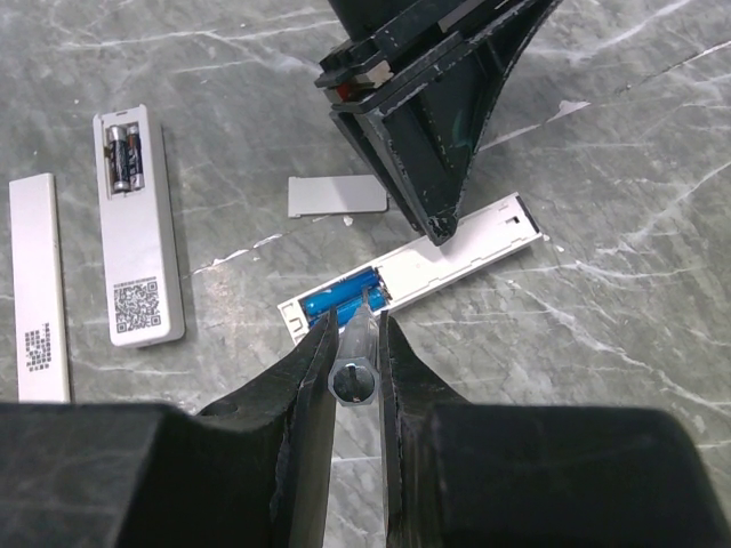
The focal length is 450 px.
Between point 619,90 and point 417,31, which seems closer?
point 417,31

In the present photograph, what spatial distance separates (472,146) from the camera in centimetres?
21.4

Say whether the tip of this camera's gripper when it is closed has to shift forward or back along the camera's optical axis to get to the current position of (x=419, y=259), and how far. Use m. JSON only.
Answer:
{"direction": "forward", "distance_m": 0.100}

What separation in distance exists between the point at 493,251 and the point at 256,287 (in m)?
0.141

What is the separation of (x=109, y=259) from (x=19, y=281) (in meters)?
0.070

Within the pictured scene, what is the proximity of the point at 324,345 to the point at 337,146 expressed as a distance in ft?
0.665

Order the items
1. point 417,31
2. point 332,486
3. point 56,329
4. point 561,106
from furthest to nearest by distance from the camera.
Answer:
point 561,106 → point 56,329 → point 332,486 → point 417,31

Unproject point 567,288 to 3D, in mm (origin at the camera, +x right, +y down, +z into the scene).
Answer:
(115, 10, 265)

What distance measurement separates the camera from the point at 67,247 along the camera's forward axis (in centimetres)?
28.4

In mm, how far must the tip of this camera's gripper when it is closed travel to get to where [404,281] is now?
101

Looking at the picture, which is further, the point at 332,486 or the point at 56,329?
the point at 56,329

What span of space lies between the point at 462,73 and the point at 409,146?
0.129 ft

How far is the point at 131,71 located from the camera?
12.19 inches

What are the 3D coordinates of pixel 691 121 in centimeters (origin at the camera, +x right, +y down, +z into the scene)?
(20.4, -9.6, 28.5)

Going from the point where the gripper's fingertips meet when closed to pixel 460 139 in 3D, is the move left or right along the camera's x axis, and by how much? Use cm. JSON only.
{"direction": "right", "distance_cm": 4.6}

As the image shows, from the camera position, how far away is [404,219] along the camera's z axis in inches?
10.96

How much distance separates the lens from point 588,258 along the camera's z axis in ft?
0.881

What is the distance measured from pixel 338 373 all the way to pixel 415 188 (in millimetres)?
126

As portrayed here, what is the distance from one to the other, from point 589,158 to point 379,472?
229 mm

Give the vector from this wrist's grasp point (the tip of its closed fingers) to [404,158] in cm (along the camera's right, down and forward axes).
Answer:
(1.9, -7.0, 5.4)

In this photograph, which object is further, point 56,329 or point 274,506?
point 56,329

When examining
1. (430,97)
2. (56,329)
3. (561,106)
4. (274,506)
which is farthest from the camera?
(561,106)

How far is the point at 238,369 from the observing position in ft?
0.862

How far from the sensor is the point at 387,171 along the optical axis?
0.754 feet

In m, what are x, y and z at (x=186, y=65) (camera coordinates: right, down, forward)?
(-0.130, -0.143, 0.309)

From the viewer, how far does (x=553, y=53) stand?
29.9cm

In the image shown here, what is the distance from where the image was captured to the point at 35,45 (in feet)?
1.043
